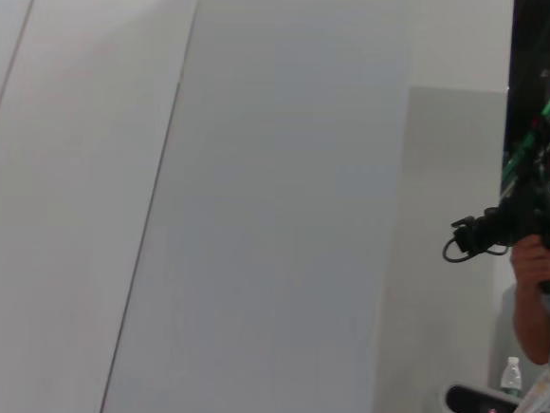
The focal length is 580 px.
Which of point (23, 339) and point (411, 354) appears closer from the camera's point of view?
point (23, 339)

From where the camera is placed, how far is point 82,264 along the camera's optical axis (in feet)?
2.45

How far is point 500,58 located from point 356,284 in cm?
118.9

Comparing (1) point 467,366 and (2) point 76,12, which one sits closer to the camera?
(2) point 76,12

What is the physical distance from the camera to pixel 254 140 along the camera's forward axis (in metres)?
0.93

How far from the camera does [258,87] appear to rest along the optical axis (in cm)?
94.3

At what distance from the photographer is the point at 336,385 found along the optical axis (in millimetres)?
833

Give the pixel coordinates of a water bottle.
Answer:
(511,372)

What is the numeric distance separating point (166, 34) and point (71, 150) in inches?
12.66

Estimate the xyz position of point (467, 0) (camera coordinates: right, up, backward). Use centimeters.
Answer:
(59.2, 63.5, -181.4)

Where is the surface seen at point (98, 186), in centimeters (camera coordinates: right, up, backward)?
(-23.5, 2.7, -76.9)

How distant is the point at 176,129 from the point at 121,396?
1.382 feet

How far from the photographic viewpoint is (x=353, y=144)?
912mm

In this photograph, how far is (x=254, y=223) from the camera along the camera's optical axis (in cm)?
90.6

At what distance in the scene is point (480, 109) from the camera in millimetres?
1719

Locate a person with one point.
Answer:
(536, 269)

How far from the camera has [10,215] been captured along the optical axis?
59.3cm

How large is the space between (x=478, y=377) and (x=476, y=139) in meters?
0.67

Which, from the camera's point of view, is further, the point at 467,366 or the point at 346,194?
the point at 467,366
